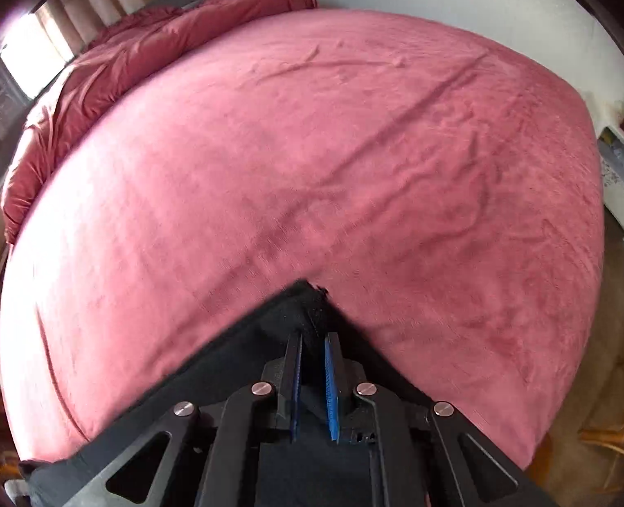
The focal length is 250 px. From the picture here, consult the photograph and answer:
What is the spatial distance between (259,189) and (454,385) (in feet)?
0.729

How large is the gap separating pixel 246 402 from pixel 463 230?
0.190m

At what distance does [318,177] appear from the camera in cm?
21.7

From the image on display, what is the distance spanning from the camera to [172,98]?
0.394 metres

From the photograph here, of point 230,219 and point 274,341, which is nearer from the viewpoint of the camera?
point 274,341

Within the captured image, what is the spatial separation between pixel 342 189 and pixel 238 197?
0.311 ft

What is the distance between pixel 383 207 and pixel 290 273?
0.090m

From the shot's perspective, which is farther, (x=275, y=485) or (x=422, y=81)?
(x=422, y=81)

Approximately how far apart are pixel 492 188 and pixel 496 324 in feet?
0.421

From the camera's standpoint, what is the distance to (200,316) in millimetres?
179

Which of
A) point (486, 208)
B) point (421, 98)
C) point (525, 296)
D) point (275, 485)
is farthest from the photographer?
point (421, 98)

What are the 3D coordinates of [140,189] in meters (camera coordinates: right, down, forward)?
(-0.222, -0.088, 0.267)

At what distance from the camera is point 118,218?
0.255 metres

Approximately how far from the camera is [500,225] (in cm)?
17.2

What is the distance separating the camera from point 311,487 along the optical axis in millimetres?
108

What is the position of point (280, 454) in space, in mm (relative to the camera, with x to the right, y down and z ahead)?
(-20, 124, 120)

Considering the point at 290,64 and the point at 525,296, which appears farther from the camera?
the point at 290,64

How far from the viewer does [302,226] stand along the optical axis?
0.199m

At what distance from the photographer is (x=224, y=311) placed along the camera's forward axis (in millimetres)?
178

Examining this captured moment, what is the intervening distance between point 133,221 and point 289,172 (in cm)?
19.4

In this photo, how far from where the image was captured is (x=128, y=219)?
0.814 feet

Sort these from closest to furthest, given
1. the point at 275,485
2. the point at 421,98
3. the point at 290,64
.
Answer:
the point at 275,485, the point at 421,98, the point at 290,64

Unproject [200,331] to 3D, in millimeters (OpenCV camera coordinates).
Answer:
(-86, 59, 174)
